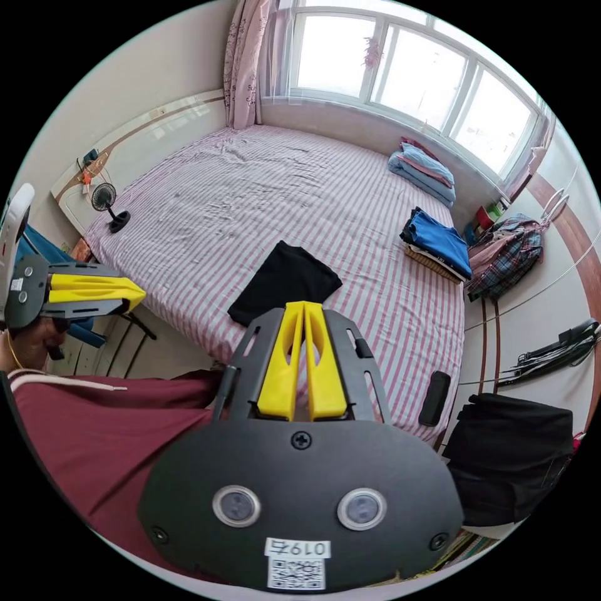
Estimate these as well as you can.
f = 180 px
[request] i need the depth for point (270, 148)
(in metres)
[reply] 1.142 metres
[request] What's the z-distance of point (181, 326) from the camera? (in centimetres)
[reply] 59.4 centimetres
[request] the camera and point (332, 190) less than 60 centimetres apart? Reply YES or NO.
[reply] NO
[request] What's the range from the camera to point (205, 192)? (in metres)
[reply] 0.859 metres
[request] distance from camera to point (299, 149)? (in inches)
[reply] 45.5 inches
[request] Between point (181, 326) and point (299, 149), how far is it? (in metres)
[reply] 1.591 metres
